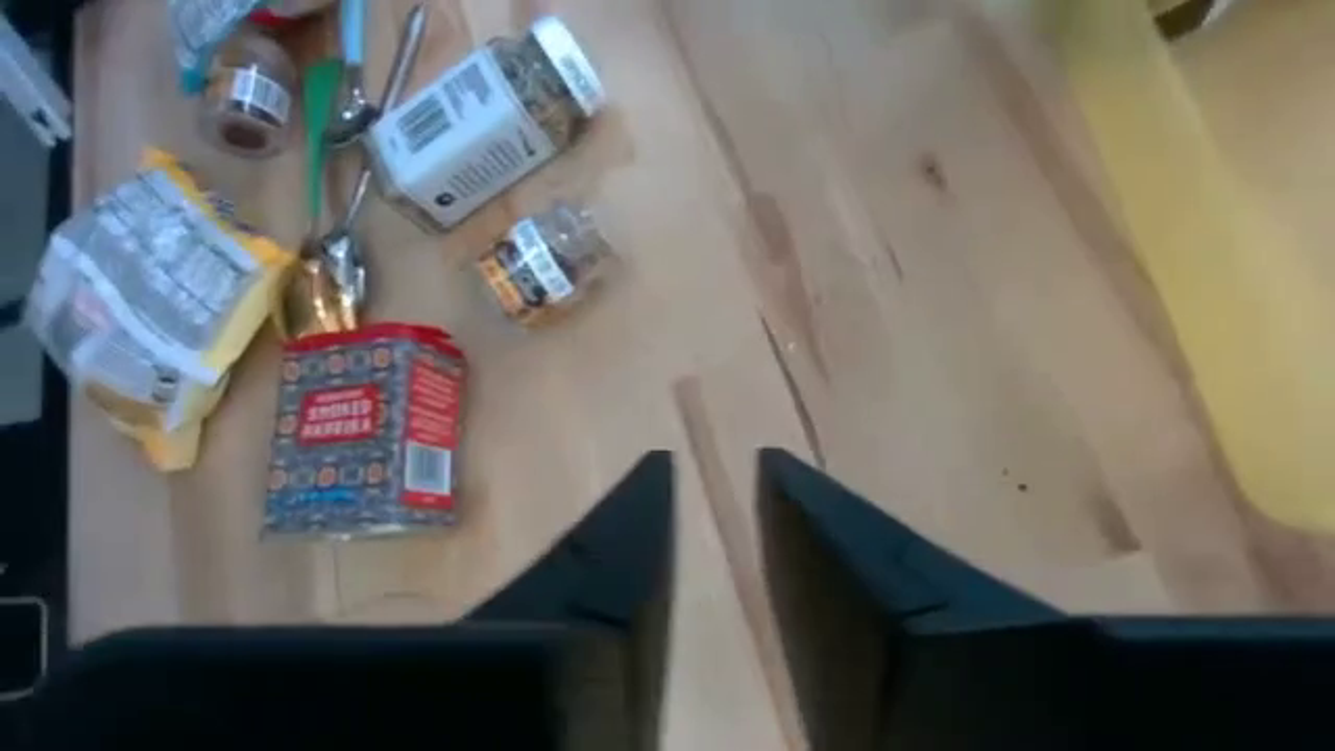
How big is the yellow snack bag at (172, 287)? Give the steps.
Real span ≈ 10.2 cm
Edges: (87, 393), (228, 220)
Apparent span = √((228 - 87)² + (393 - 220)²) = 223 px
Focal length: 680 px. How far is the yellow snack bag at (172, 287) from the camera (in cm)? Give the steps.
Distance from the camera = focal length × real span / apparent span = 680 × 10.2 / 223 = 31.1 cm
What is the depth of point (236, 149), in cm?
36.7
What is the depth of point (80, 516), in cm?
34.3
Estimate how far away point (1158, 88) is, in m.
0.255
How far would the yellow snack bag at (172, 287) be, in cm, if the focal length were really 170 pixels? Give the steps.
Distance from the camera = focal length × real span / apparent span = 170 × 10.2 / 223 = 7.8 cm
